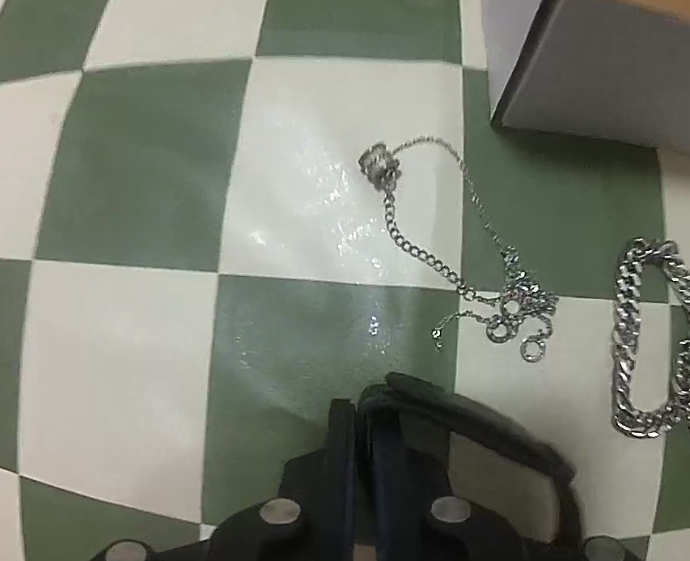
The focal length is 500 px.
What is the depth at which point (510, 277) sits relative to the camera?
0.151 meters

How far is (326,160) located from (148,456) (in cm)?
11.4

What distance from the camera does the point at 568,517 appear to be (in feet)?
0.447

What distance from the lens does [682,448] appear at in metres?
0.137

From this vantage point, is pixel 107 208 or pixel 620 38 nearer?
pixel 620 38

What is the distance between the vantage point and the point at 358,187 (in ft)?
0.519

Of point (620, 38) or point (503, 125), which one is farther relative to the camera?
point (503, 125)

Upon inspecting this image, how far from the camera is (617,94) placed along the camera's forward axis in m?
0.128

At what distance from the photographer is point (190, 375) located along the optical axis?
0.151m

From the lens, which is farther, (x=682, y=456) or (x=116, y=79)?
(x=116, y=79)

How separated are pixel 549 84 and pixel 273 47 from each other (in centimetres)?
10.0

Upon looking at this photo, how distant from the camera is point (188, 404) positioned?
0.149 m

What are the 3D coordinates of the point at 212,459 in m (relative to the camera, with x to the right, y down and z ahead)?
(-0.042, 0.056, 0.146)

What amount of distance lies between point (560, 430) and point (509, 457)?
0.019m

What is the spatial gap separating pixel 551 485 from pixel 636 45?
0.133 m

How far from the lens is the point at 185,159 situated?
0.536 feet

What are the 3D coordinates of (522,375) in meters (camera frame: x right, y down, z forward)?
(0.055, 0.029, 0.145)

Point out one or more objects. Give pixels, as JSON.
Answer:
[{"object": "thin silver necklace", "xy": [459, 250]}, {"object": "thick silver chain bracelet", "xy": [661, 341]}]
